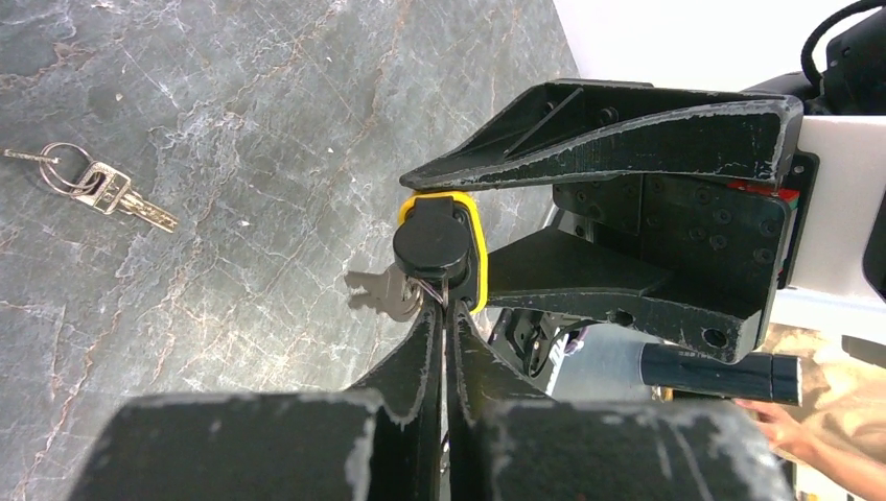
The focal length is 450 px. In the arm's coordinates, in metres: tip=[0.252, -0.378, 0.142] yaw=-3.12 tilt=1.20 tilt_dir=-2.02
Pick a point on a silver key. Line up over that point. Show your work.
Silver key: at (398, 292)
Going straight down, the gripper lands at: (251, 305)
Gap right in the image ≈ -0.006 m (as if seen from straight overhead; perspective puts the point's pixel right of the landing spot)
Gap up in the image ≈ 0.005 m
Image right, in the arm's axes = (cos(yaw), sin(yaw)) = (cos(-3.12), sin(-3.12)) = (-1.000, -0.022)
Image up, in the arm's axes = (-sin(yaw), cos(yaw)) = (0.022, -1.000)
Move = gap right × image right + gap up × image up = -0.006 × (-1.000, -0.022) + 0.005 × (0.022, -1.000) = (0.006, -0.005) m
Goal = tip + move = (0.252, -0.378) + (0.006, -0.005) = (0.258, -0.383) m
Distance to move = √(0.006² + (-0.005)²) = 0.008 m
Lined up already (within 0.02 m)? 0.008 < 0.02, so yes
